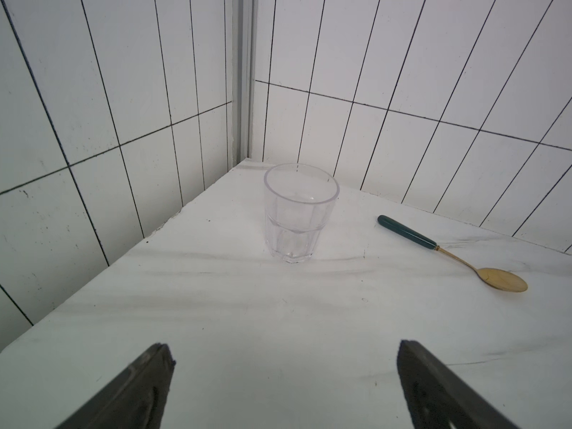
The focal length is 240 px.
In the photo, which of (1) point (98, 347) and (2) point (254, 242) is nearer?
(1) point (98, 347)

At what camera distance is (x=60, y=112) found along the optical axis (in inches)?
8.35

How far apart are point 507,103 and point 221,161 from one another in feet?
1.531

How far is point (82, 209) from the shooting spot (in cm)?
25.2

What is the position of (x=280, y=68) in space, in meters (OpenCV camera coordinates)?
(-0.010, -0.244, 0.431)

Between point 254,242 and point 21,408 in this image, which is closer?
point 21,408

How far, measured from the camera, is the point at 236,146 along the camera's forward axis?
506mm

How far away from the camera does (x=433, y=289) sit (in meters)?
0.297

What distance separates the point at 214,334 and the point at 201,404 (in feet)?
0.165

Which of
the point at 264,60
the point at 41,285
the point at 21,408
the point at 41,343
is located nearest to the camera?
the point at 21,408

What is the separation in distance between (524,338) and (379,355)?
0.170 metres

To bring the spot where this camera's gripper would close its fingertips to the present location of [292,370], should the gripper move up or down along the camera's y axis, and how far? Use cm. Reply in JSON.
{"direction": "down", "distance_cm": 7.2}

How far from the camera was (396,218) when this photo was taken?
409 millimetres

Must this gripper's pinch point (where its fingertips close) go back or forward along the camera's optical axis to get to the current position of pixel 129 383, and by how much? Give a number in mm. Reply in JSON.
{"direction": "back", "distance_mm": 31}

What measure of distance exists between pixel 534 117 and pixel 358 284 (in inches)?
13.45

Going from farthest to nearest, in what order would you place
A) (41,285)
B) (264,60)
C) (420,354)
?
(264,60)
(41,285)
(420,354)

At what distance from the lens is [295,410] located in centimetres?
18.2

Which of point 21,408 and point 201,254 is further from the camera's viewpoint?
point 201,254

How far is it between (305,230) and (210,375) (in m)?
0.150

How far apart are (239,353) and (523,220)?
492mm

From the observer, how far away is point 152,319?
0.217m

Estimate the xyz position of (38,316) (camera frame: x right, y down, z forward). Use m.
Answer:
(-0.253, 0.097, 0.235)

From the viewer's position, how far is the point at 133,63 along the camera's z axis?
0.264 m

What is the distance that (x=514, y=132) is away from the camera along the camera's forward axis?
1.208 ft

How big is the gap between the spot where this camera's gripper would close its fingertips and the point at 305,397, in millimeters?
128

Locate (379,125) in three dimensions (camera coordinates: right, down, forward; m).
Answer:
(0.160, -0.143, 0.422)

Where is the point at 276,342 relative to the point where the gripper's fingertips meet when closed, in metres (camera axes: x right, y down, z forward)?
(-0.006, 0.058, 0.124)
